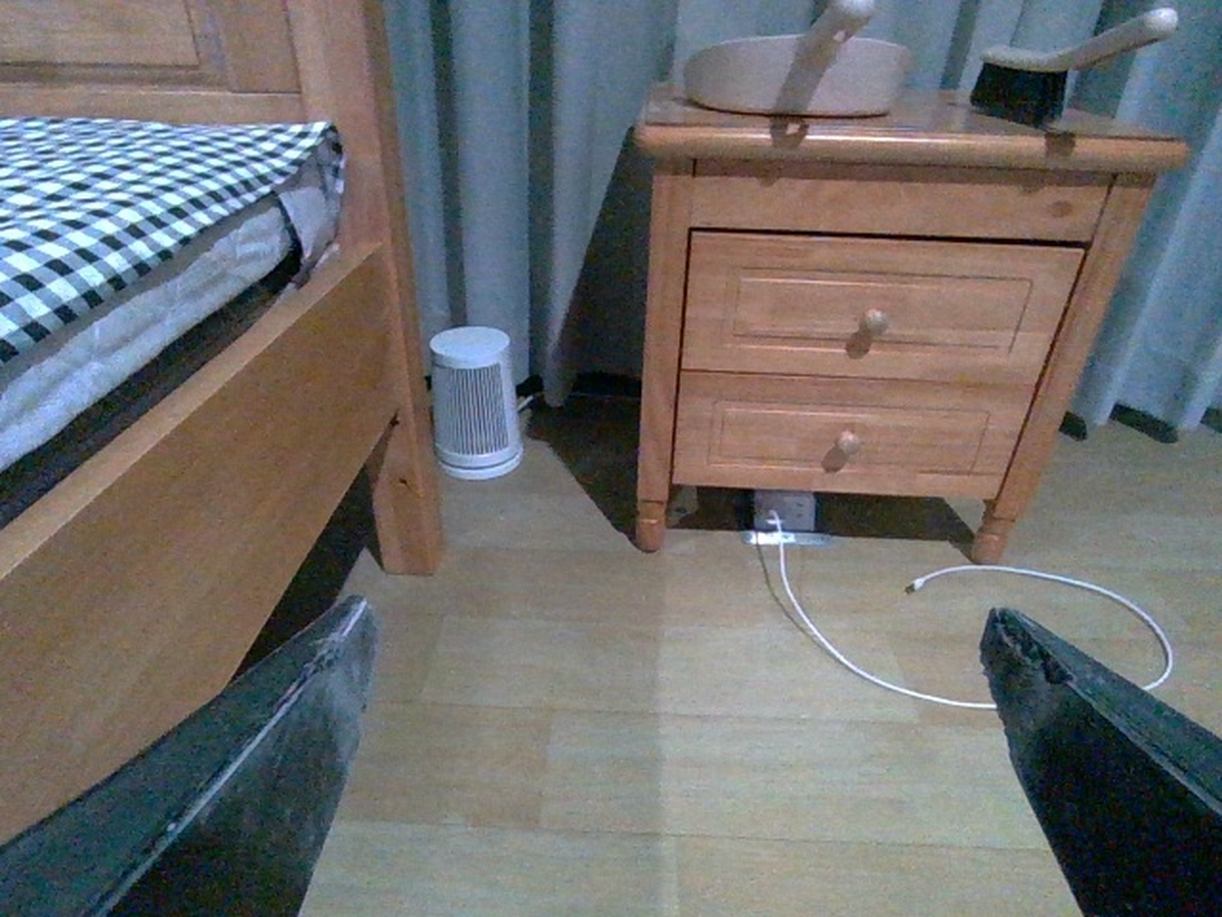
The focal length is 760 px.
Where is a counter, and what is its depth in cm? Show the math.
Position in the image: (898, 209)
Opposite edges: (646, 318), (1096, 331)
Size in the image = sqrt((1096 - 646)^2 + (331 - 318)^2) = 450 px
Physical size: about 44.6 cm
Depth = focal length * physical size / size in the image = 760 * 44.6 / 450 = 75.3 cm
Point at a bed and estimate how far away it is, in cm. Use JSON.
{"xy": [193, 497], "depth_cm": 41.3}
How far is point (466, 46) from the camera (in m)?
0.93
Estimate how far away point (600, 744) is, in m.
0.71
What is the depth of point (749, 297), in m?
0.77
